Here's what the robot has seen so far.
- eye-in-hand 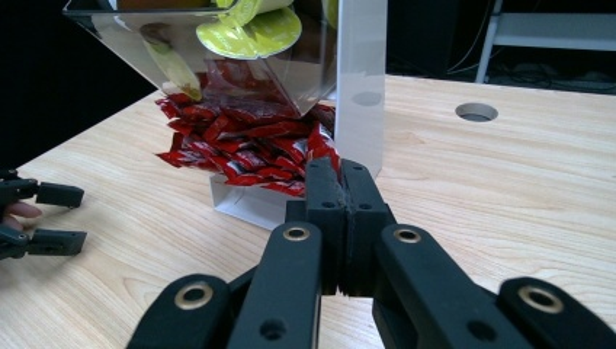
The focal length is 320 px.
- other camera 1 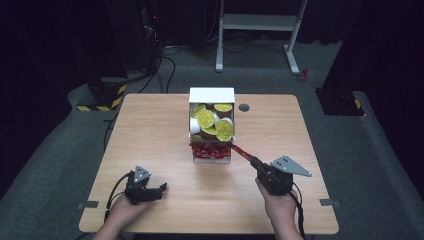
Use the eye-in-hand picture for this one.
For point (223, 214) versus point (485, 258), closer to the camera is point (485, 258).
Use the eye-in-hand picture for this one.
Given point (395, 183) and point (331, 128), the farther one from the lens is point (395, 183).
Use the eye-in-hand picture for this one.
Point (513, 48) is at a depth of 1889 mm.
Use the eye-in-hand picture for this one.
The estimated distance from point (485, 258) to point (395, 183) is 108 mm.
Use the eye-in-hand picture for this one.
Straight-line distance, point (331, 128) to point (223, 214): 158 mm.
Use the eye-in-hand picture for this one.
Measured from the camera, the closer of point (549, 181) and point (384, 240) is point (384, 240).
